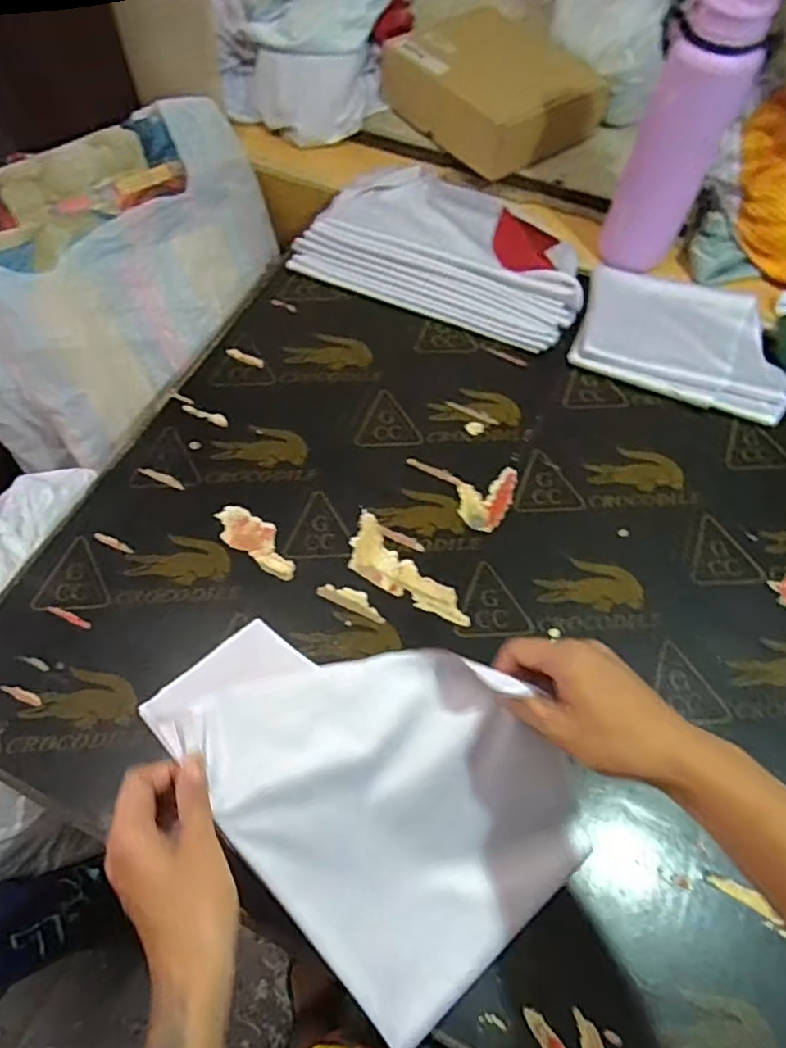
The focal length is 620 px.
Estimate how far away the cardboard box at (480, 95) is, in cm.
92.5
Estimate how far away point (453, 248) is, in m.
0.81
